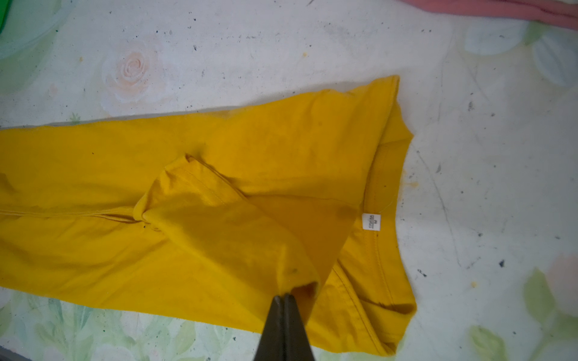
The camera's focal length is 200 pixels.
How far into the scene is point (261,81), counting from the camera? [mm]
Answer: Its depth is about 212 mm.
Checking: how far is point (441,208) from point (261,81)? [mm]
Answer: Best guess: 204 mm.
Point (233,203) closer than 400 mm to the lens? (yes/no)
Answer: yes
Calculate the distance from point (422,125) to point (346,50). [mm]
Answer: 96 mm
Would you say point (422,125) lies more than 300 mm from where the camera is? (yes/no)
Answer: no
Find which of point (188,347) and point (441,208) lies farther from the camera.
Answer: Looks like point (188,347).
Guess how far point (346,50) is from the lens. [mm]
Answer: 194 mm from the camera.
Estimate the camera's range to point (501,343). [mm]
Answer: Around 165 mm.
